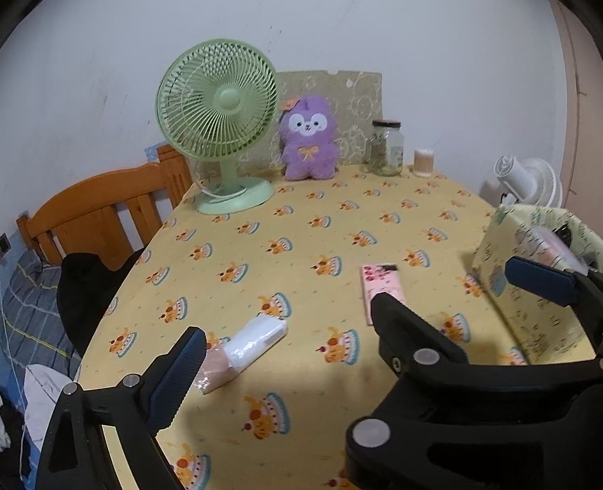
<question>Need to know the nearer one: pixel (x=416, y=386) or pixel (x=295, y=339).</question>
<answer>Pixel (x=416, y=386) is closest.</answer>
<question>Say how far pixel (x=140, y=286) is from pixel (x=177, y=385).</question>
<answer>Estimated: 0.277 metres.</answer>
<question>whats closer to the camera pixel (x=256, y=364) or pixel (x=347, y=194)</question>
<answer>That's pixel (x=256, y=364).</answer>
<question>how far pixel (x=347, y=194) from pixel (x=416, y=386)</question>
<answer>~0.462 metres</answer>
